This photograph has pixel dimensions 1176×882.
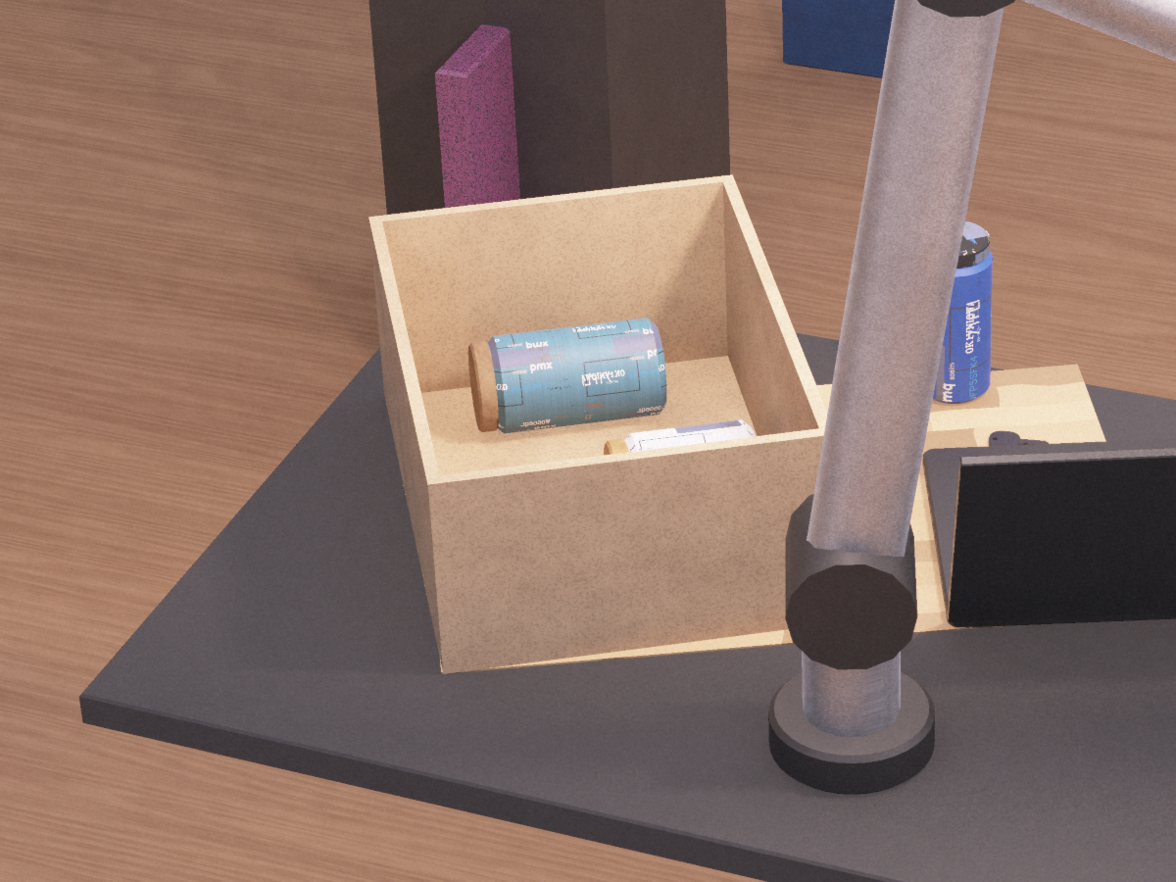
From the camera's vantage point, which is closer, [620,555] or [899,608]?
[899,608]

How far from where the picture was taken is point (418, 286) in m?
3.045

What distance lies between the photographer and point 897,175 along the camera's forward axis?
2.391 m

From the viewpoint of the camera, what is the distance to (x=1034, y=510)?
2.664 metres

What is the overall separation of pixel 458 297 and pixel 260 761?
495mm

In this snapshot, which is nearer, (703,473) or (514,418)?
(703,473)

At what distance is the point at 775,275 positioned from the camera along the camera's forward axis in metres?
4.784

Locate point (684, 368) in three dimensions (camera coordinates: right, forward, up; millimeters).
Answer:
(81, 3114, 60)

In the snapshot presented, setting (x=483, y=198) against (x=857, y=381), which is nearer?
(x=857, y=381)

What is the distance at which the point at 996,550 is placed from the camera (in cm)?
270.7

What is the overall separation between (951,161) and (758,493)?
16.76 inches

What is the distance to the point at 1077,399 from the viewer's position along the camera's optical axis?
120.20 inches

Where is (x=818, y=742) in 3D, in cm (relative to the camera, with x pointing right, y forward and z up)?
(16.3, 263.1, -21.3)

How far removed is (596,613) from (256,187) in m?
2.368

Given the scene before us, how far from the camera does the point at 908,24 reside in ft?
7.676

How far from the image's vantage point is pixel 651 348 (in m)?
3.006

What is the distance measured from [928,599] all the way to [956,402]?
273 mm
